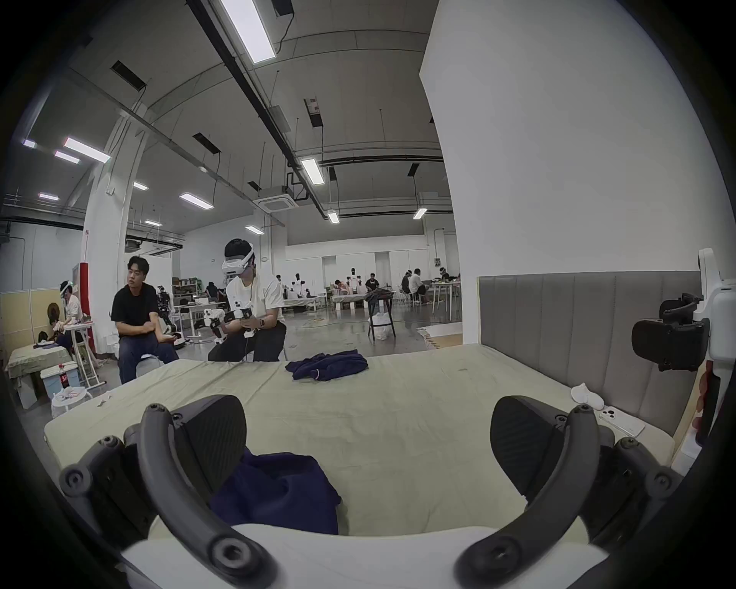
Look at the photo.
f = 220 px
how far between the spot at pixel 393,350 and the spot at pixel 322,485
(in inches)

Looks like 100.0 in.

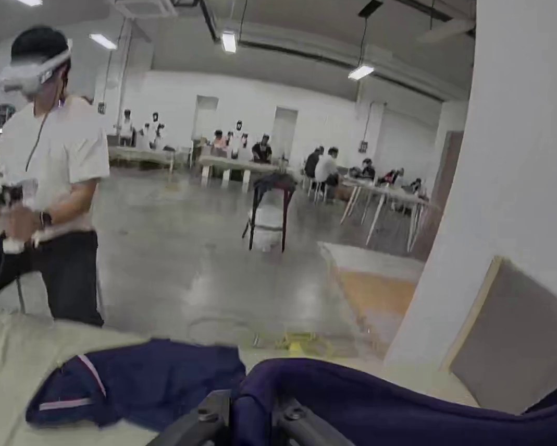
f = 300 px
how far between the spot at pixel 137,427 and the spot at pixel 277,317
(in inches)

Looks like 55.4 in.

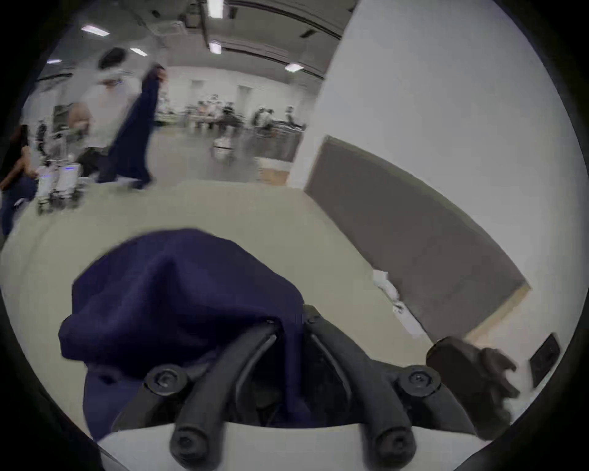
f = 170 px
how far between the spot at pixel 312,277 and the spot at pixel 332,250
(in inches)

Looks like 7.7 in.

